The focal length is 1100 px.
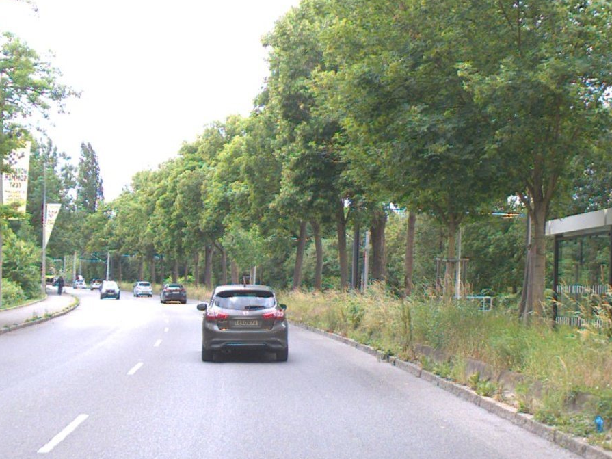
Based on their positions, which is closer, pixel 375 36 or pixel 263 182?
pixel 375 36

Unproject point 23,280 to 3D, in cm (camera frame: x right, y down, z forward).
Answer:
(-1953, 335, 7618)

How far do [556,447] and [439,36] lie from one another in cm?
834

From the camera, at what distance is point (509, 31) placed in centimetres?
1908

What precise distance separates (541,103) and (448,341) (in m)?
4.29

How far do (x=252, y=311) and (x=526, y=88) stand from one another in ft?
24.3

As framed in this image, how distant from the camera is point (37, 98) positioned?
39.3 meters

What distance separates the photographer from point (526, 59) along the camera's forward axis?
17.9m

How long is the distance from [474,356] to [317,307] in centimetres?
2277

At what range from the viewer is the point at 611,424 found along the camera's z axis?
1078 cm

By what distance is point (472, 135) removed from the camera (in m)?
18.7

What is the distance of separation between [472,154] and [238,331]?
605 cm

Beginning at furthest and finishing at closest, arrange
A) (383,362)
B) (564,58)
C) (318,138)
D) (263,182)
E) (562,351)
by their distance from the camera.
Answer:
1. (263,182)
2. (318,138)
3. (383,362)
4. (564,58)
5. (562,351)

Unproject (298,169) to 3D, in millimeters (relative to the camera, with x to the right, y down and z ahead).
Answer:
(-254, -1955, 38556)

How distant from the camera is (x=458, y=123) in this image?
1827cm

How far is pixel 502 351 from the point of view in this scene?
1562 cm

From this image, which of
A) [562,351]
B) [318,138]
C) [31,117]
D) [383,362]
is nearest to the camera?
[562,351]

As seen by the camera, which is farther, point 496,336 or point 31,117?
point 31,117

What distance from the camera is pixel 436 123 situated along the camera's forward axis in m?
18.0

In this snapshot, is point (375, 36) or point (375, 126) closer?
point (375, 36)

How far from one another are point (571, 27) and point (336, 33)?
4.88 meters

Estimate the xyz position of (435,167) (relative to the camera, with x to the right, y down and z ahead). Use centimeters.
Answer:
(219, -100, 1880)

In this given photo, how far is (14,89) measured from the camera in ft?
124
